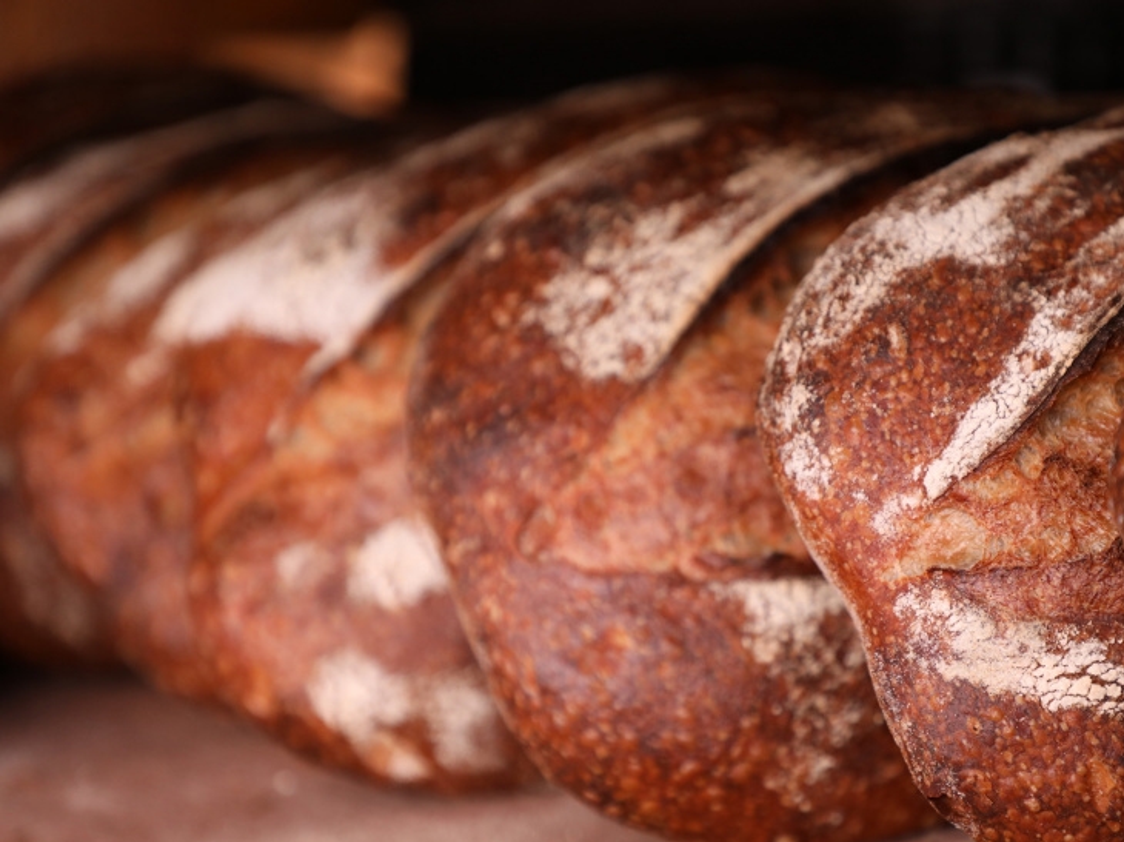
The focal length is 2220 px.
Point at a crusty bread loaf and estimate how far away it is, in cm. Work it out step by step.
Location: (662, 477)
Edges: (650, 126), (675, 835)
Size in the image = sqrt((675 - 650)^2 + (835 - 126)^2) = 709 px
Real size: about 11.5 cm
Distance = focal length * real size / size in the image = 2220 * 11.5 / 709 = 36.0 cm
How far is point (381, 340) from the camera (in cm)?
41.1
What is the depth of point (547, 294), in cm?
37.2
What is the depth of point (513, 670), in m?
0.361
